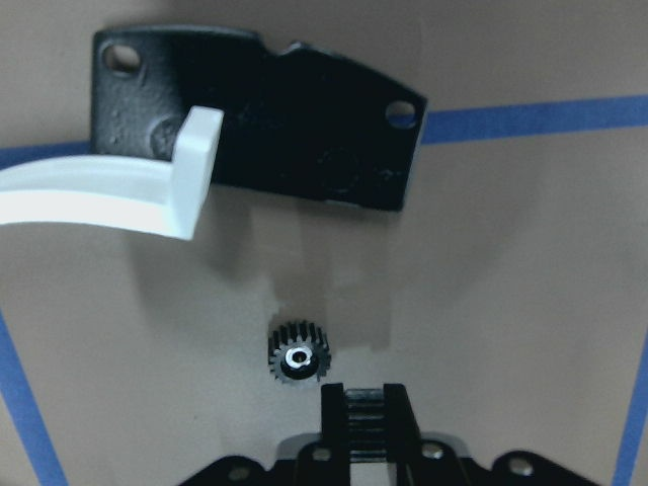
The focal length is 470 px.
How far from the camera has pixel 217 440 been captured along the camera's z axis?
0.596 ft

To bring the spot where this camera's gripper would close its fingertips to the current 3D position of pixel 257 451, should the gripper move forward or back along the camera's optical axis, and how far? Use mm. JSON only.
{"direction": "forward", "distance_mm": 26}

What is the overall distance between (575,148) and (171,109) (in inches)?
5.06

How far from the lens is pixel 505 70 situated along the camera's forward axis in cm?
14.3

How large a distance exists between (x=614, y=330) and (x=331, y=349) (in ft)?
0.381

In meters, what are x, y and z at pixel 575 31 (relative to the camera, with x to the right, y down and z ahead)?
(0.075, -0.064, 0.142)

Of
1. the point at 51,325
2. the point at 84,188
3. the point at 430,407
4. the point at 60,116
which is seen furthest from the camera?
the point at 430,407

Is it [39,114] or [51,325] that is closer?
[39,114]

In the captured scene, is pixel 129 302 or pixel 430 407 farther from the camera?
pixel 430 407

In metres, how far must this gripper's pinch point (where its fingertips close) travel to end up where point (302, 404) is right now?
0.030

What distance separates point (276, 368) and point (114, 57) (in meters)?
0.107

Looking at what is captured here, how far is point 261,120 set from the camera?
131mm

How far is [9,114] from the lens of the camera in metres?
0.128

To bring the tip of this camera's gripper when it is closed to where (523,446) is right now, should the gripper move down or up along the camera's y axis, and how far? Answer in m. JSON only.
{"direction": "down", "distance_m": 0.032}

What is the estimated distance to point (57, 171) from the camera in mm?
114

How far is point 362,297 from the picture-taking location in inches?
6.55

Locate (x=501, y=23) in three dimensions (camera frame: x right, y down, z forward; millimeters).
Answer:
(51, -64, 138)

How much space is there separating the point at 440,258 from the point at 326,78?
7.4 cm

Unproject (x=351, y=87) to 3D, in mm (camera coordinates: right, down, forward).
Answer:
(7, -43, 131)

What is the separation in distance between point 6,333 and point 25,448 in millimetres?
49

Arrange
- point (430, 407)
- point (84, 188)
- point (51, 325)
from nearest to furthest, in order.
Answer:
point (84, 188)
point (51, 325)
point (430, 407)

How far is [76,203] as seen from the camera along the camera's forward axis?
109 millimetres

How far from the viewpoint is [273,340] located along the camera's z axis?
164mm

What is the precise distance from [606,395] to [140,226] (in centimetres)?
20.2

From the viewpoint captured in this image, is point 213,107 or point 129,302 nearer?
point 213,107

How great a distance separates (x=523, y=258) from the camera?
17.0 centimetres

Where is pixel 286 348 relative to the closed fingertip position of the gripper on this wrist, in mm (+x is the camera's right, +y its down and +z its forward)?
(-26, -22, 0)
